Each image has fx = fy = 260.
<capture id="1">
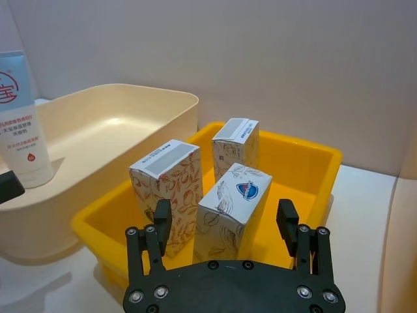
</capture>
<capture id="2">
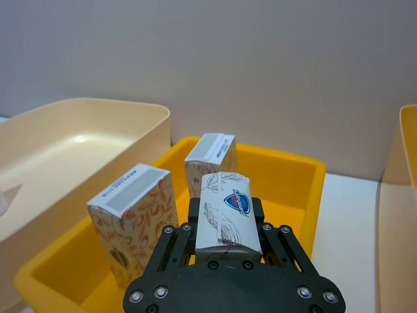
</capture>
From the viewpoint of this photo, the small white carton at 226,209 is 6 inches away.
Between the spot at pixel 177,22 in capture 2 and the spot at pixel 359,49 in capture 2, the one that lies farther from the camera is the spot at pixel 177,22 in capture 2.
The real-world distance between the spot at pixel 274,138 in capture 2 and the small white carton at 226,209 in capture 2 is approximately 11 inches.
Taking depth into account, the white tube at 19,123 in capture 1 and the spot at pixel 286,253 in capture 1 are 14 inches apart.
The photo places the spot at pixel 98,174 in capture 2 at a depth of 10 inches.
